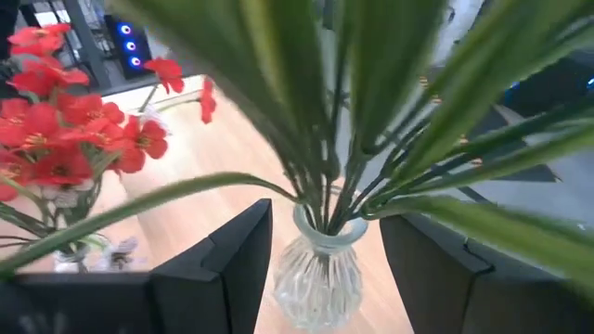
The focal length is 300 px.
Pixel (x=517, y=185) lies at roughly 188.1 centimeters from the camera.
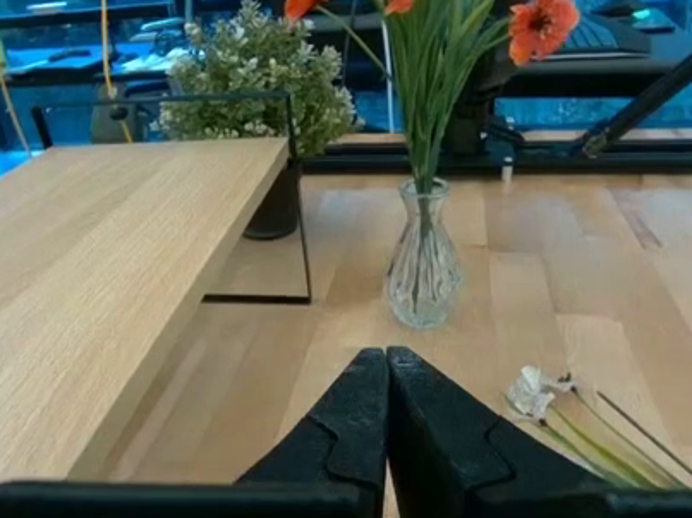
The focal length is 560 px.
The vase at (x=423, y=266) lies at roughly 42.5 centimeters from the camera.
